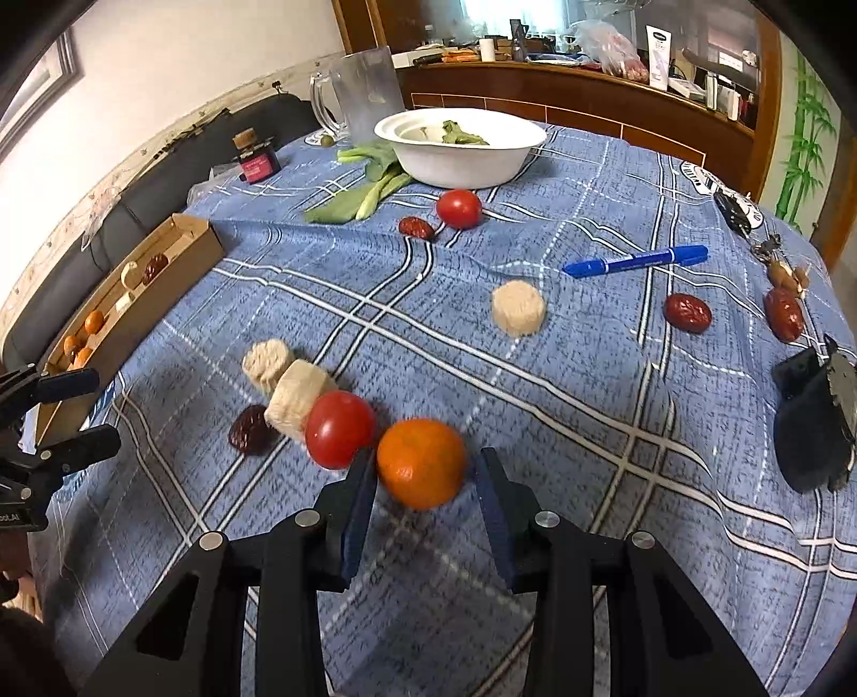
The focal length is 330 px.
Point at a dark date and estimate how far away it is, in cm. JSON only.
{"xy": [250, 429], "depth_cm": 13.9}
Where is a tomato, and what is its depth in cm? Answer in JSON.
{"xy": [340, 428], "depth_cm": 11.9}
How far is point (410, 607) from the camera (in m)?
0.099
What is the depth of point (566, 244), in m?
0.188
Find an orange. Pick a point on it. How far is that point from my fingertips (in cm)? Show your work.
Where the fingertips would meet: at (425, 460), depth: about 12.9 cm
Orange: at (421, 461), depth: about 10.5 cm
Forward = object depth - fingertip depth = 10.5 - 12.9 = -2.4 cm
Right of the fingertips: about -0.2 cm
Down from the fingertips: about -0.6 cm
Total distance = sqrt(forward^2 + right^2 + down^2) = sqrt((-2.4)^2 + (-0.2)^2 + (-0.6)^2) = 2.5 cm
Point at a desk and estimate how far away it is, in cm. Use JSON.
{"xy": [563, 376], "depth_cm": 14.3}
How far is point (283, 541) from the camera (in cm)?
6.6
